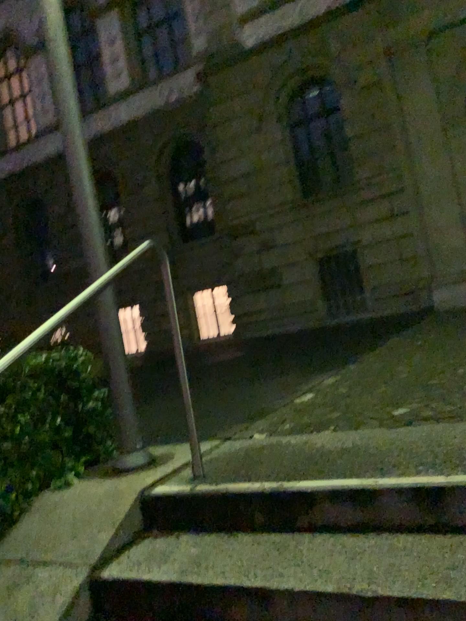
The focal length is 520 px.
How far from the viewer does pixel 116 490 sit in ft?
6.84

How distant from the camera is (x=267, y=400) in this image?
11.3ft

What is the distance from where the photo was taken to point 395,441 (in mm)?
1991

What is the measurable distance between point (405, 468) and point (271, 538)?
0.49 metres

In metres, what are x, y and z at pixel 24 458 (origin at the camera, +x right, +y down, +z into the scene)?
(-0.93, 0.70, 2.32)

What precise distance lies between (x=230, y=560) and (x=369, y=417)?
3.62 ft

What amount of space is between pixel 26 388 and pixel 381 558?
176 centimetres

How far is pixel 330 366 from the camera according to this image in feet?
14.8

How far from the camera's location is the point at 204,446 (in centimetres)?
238

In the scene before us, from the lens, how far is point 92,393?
2768 millimetres

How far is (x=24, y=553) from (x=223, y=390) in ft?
7.75

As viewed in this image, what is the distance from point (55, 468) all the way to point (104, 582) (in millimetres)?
824

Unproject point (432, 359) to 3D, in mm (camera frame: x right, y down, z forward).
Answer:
(1390, 384, 3590)

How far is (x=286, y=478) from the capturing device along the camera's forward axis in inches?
72.5

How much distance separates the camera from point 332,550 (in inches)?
60.7

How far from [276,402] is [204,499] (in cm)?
144

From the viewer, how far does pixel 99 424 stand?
2748 mm

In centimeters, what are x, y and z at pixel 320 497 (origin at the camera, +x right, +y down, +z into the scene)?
(30, 65, 174)
